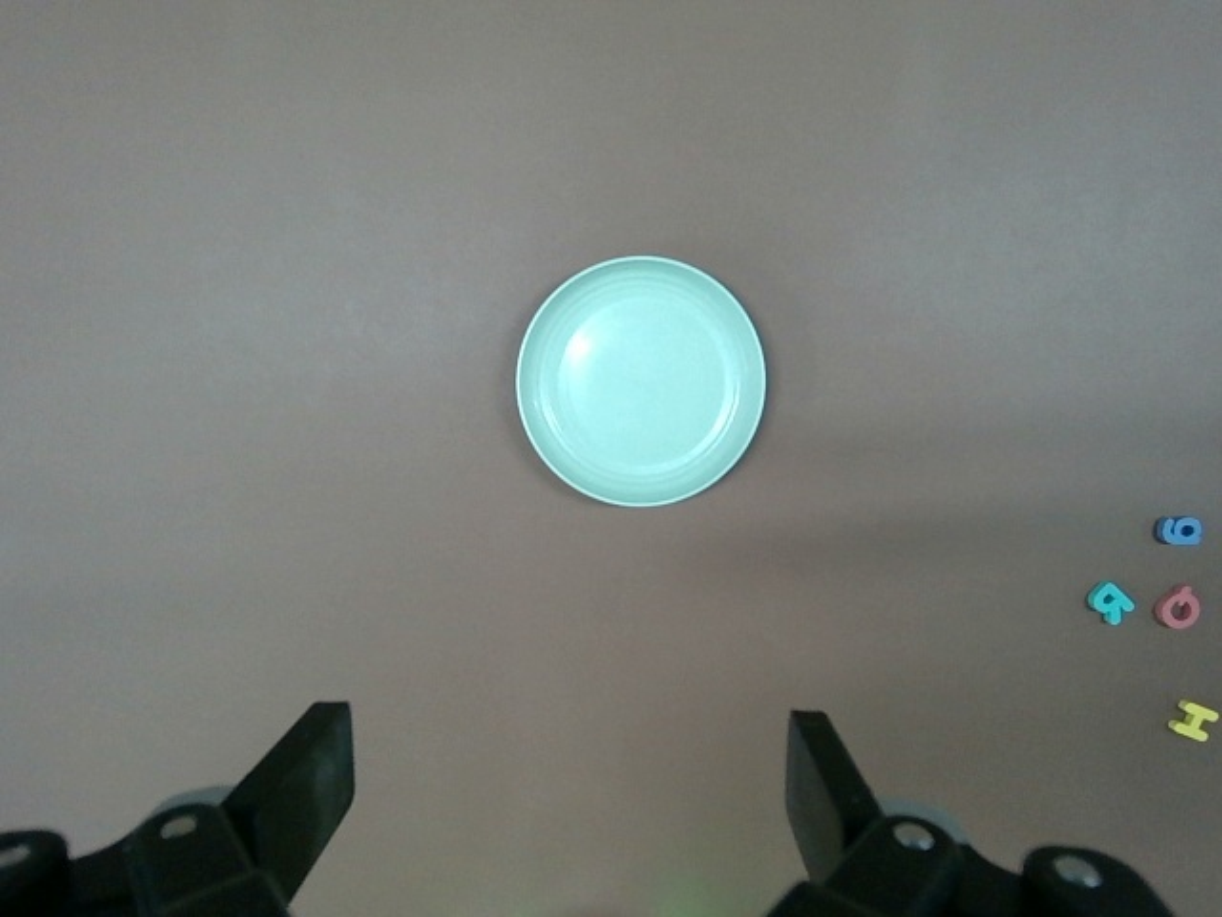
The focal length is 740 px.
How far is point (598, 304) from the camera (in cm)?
60.0
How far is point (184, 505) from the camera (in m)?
0.630
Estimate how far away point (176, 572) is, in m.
0.638
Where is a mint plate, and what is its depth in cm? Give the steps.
Location: (642, 383)
Edges: (641, 256), (641, 507)
Size in pixels = 507 - 256 = 251 px
True size ≈ 20.0 cm
Depth = focal length * true size / size in pixels = 740 * 20.0 / 251 = 59.0 cm
